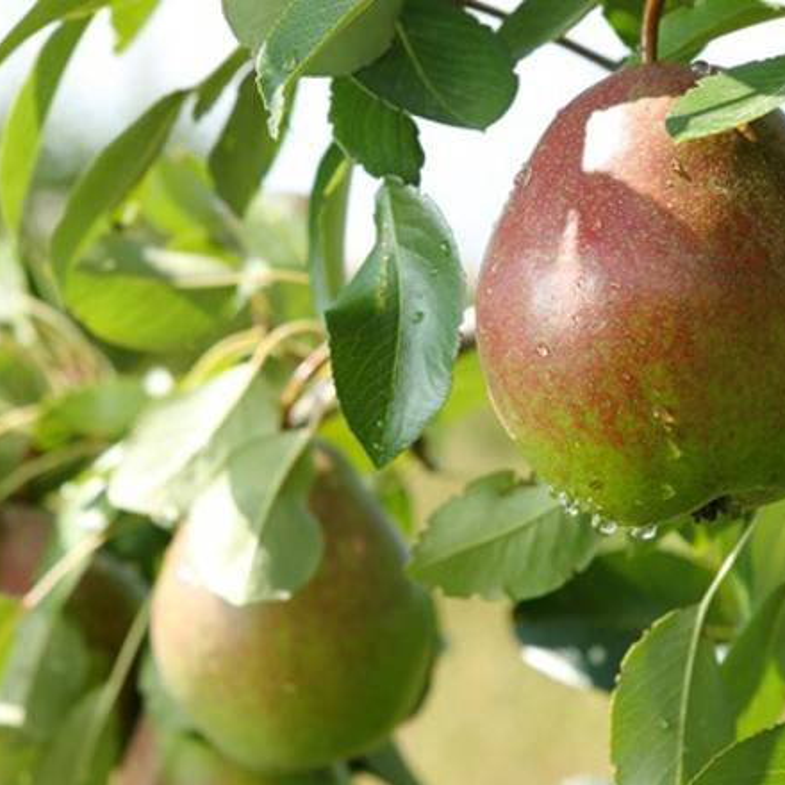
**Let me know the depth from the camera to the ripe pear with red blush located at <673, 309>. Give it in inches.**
around 21.8 inches

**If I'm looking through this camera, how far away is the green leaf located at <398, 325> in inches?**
around 23.3 inches

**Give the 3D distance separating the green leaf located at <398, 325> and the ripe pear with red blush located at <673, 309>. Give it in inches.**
around 2.5 inches

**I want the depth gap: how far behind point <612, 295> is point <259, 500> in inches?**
around 7.4 inches

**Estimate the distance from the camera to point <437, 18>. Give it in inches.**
around 24.4 inches

